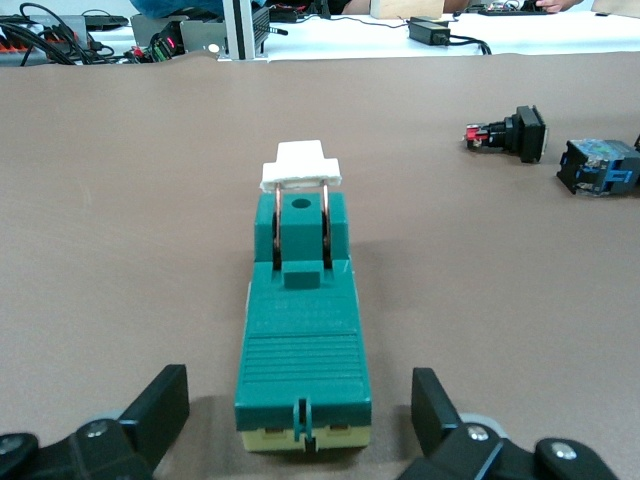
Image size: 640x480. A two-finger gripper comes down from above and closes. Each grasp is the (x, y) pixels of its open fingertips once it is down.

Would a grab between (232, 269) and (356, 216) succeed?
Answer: Yes

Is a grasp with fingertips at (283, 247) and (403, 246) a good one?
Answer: No

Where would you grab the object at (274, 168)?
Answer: [[234, 285], [375, 282]]

